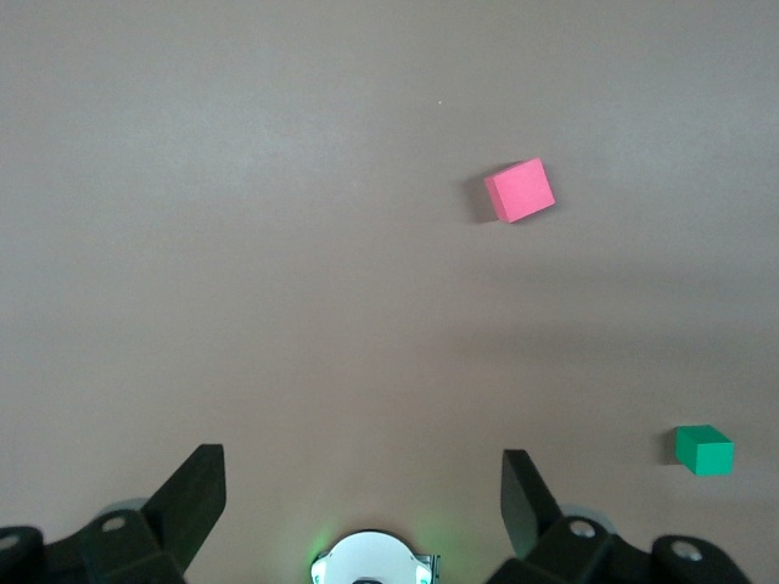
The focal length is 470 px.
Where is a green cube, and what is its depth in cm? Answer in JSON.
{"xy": [704, 449], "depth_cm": 63.9}
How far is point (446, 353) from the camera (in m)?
0.671
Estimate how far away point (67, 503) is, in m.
0.730
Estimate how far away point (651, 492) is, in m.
0.713
